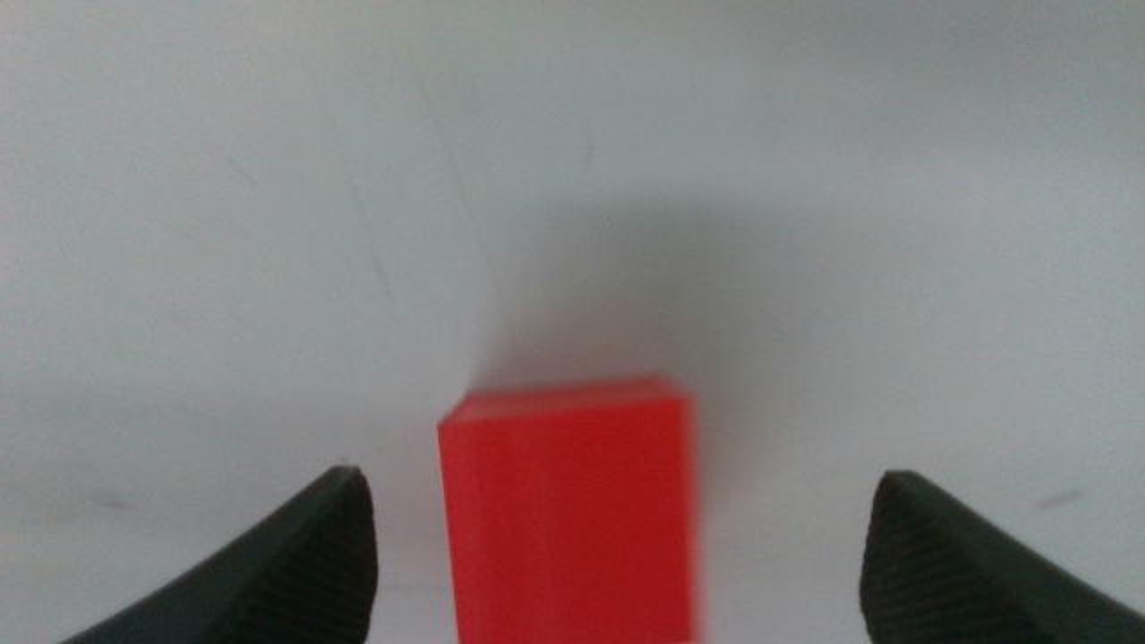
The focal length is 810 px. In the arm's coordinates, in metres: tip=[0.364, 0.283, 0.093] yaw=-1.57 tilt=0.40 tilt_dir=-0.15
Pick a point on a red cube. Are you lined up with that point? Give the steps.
Red cube: at (598, 526)
Going straight down, the gripper lands at: (589, 501)
Error right in the picture ~ 0.002 m
Error up in the picture ~ -0.005 m
Picture right, in the arm's axes = (cos(yaw), sin(yaw)) = (cos(-1.57), sin(-1.57)) = (0.001, -1.000)
Picture up, in the arm's axes = (-sin(yaw), cos(yaw)) = (1.000, 0.001)
Move = error right * picture right + error up * picture up = 0.002 * (0.001, -1.000) + (-0.005) * (1.000, 0.001) = (-0.005, -0.002) m
Goal = tip + move = (0.364, 0.283) + (-0.005, -0.002) = (0.359, 0.281) m
Distance to move = sqrt((-0.005)**2 + (-0.002)**2) = 0.005 m
Lined up (within 0.02 m)? 0.005 < 0.02, so yes
